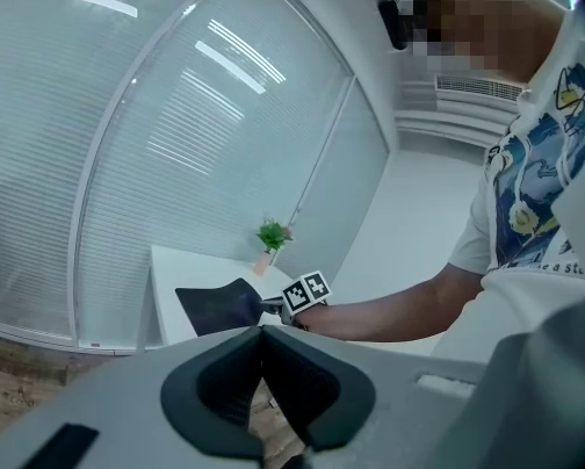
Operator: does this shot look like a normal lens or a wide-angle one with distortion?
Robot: Wide-angle, visibly distorted
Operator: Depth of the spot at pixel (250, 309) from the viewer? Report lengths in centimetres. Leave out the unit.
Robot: 56.2
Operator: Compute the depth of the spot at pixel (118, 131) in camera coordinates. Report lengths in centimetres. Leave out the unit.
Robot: 40.6
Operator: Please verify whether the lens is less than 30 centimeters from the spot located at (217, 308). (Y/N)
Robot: N
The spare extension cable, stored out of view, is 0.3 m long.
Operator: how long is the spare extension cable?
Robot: The spare extension cable is 0.3 m long.
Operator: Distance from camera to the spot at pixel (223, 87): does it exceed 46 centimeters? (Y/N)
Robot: Y
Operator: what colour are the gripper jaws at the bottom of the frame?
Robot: Black
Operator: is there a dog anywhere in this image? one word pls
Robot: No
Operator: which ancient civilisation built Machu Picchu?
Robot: The Inca
